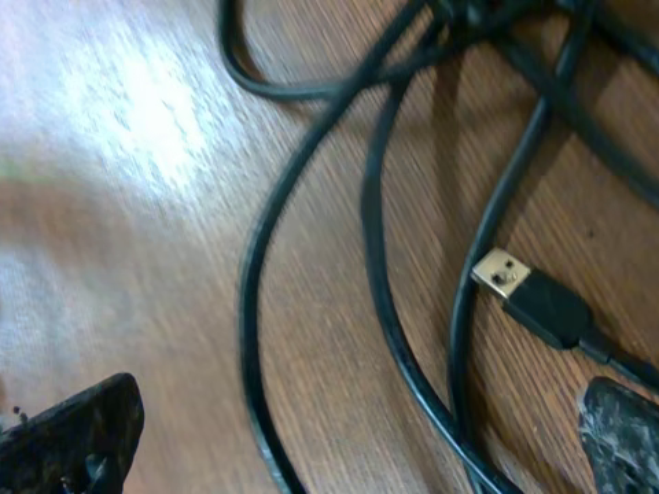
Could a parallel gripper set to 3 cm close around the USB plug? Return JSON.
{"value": true}
